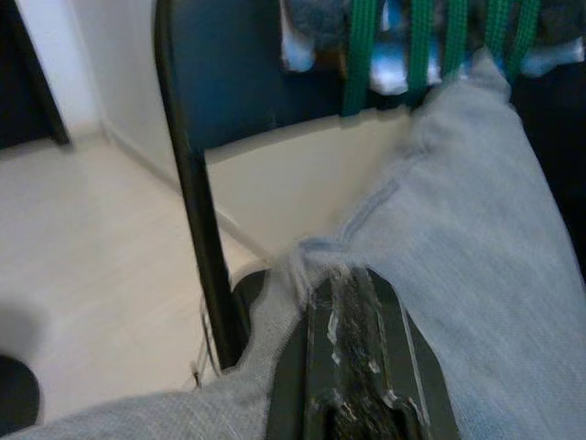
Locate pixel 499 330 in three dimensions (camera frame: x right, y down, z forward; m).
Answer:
(0.057, 0.031, 0.105)

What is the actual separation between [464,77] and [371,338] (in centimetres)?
24.3

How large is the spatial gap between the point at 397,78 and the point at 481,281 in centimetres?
17.4

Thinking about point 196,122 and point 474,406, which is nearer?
point 474,406

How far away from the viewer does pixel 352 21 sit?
8.75 inches

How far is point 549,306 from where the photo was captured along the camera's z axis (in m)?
0.122

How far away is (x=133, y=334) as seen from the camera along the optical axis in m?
0.833

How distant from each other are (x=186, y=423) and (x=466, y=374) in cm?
6.5

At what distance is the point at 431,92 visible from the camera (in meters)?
0.266

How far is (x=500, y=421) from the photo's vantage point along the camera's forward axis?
0.287ft

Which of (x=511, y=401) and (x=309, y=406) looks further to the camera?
(x=511, y=401)

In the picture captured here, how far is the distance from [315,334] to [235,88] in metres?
0.205

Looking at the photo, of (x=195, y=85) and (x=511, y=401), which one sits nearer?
(x=511, y=401)

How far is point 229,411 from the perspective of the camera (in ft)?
0.256

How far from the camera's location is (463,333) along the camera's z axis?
0.325 ft

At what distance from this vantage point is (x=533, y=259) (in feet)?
0.447

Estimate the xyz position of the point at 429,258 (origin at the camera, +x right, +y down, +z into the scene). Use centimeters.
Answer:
(4.1, 1.2, 11.5)

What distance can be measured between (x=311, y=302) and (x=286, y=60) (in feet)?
0.664

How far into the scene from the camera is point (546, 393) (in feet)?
0.332

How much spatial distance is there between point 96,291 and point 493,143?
924 mm

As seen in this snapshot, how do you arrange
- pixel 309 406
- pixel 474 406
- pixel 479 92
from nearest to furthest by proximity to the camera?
pixel 309 406, pixel 474 406, pixel 479 92

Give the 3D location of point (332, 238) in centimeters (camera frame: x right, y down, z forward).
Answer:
(1.2, 0.6, 12.9)

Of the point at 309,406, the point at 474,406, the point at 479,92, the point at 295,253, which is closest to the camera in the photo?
the point at 309,406
